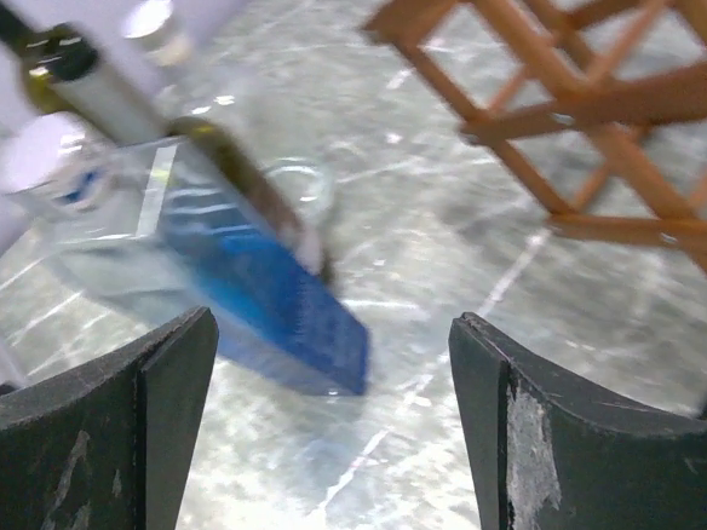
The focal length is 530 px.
Moving the wine bottle @ (133, 108) away from the photo's centre by pushing: which side is the pusher on, left or right?
Answer:
Right.
Measuring sideways from the wine bottle @ (133, 108), which edge of the frame, right or left, could a ruler reach in the shortest distance?
Answer:
Left.
Is the claim 'the rack @ (624, 107) is not on the right side of the photo' correct?
Answer:
No.
Does dragging the rack @ (624, 107) leftward take it away from the middle of the image?
Answer:
No.
